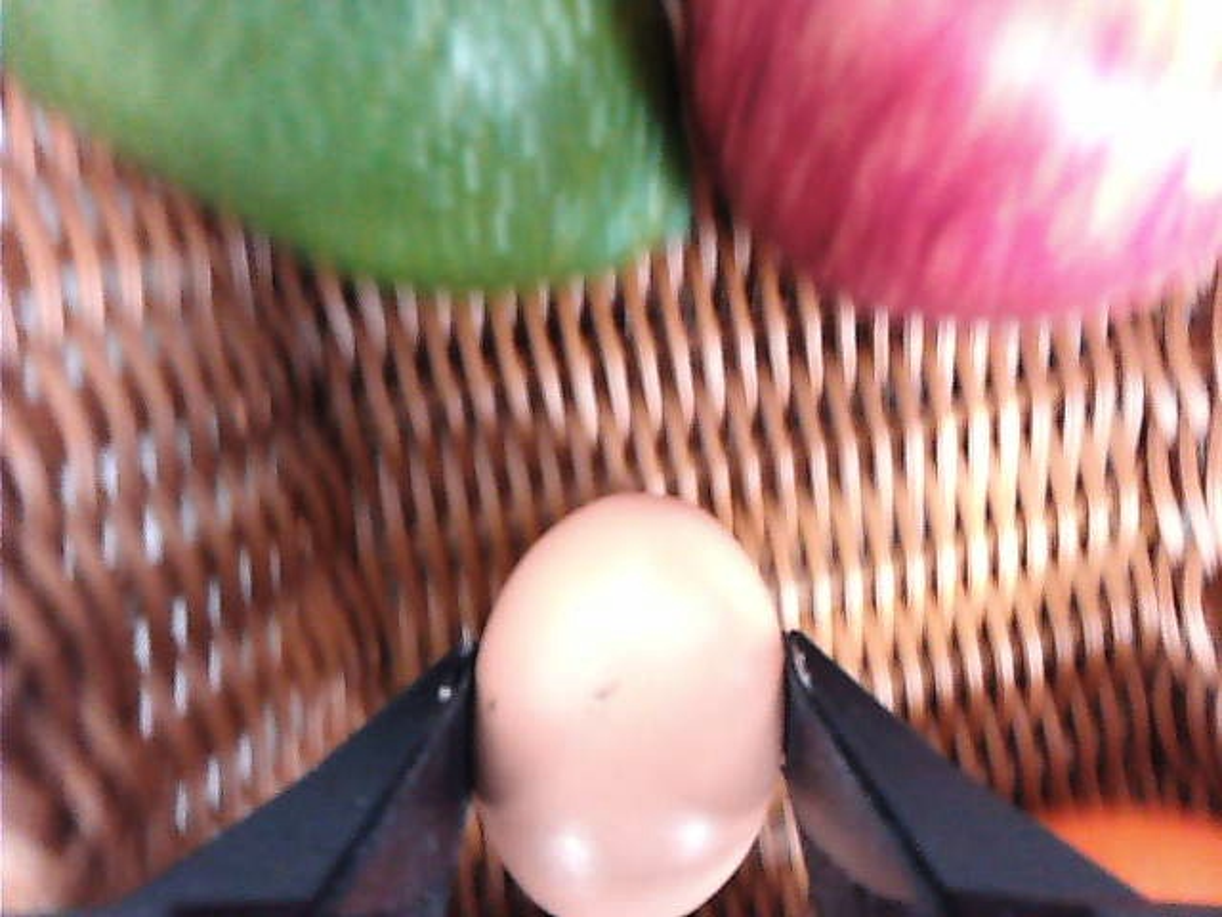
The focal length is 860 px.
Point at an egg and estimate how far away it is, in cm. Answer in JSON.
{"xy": [631, 660], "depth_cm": 9.9}
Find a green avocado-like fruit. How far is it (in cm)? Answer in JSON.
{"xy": [461, 144], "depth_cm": 8.4}
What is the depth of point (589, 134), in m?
0.089
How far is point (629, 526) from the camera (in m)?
0.109
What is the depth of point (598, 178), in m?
0.093
